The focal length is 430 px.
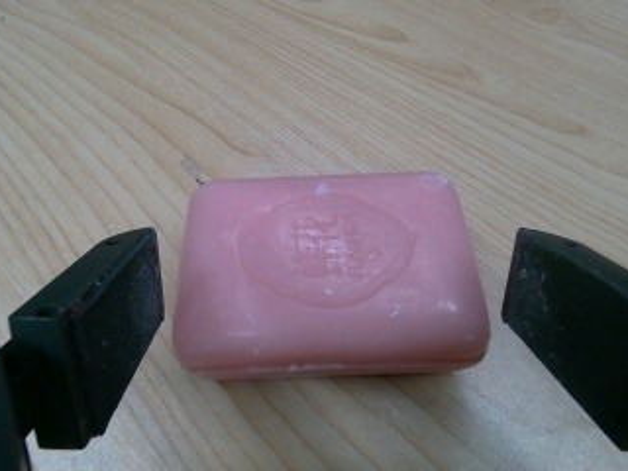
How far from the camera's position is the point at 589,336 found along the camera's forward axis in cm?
7.5

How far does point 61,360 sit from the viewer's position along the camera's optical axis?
2.38 inches

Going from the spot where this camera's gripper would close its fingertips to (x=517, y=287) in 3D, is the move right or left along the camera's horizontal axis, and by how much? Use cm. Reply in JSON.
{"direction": "right", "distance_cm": 4.0}

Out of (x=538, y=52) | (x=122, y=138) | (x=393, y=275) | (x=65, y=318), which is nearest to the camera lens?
(x=65, y=318)

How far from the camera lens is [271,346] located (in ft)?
0.323

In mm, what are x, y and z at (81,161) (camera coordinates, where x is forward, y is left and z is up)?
(158, 88, 28)

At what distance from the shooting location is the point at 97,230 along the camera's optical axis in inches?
5.62

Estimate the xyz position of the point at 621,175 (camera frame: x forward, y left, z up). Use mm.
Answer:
(154, -109, 21)

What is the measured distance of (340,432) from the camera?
112 millimetres

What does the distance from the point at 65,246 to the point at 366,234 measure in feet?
0.333

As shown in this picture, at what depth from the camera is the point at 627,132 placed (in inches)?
6.47

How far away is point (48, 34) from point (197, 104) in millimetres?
93

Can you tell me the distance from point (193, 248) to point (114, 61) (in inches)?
4.99

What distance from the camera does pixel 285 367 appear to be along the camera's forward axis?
10.2 centimetres

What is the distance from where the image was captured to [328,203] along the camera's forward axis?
0.369 ft

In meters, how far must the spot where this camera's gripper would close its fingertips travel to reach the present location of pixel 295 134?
0.070

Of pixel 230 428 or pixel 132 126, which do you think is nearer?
pixel 230 428

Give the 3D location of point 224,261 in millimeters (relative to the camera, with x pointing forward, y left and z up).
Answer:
(105, 22, -7)

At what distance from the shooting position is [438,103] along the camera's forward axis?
0.565 feet

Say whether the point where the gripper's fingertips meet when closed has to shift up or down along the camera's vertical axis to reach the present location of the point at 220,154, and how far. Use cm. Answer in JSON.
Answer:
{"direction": "up", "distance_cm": 3.7}

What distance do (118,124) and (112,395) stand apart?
12.7 cm

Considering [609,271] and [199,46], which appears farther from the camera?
[199,46]

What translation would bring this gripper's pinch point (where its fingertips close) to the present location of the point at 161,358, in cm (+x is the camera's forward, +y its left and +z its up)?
(0.9, 4.8, -2.9)

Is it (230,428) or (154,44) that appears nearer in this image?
(230,428)

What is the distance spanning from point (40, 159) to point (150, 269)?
0.338 feet

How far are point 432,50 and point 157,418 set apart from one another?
17.8 centimetres

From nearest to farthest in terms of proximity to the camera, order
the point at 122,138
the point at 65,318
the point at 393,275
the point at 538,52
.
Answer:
the point at 65,318 → the point at 393,275 → the point at 122,138 → the point at 538,52
